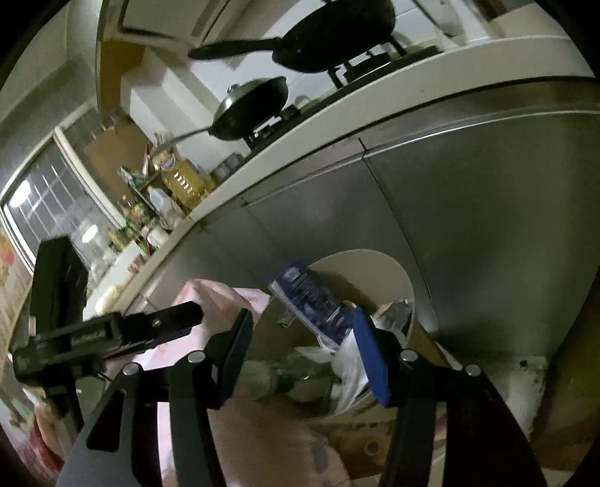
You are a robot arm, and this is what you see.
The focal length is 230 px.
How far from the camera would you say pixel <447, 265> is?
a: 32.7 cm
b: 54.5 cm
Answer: a
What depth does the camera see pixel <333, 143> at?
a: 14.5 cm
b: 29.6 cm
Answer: b
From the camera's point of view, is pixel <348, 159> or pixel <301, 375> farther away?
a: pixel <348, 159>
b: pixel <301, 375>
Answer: a
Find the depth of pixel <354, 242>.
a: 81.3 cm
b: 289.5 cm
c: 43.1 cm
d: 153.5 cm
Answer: c
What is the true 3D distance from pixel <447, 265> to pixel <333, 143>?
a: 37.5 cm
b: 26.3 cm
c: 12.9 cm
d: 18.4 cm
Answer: b
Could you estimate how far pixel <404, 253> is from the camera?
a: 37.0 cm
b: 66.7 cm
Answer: a
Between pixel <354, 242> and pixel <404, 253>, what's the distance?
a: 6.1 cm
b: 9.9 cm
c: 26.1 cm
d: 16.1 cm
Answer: b
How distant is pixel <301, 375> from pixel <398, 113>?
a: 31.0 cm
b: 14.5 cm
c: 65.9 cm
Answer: a
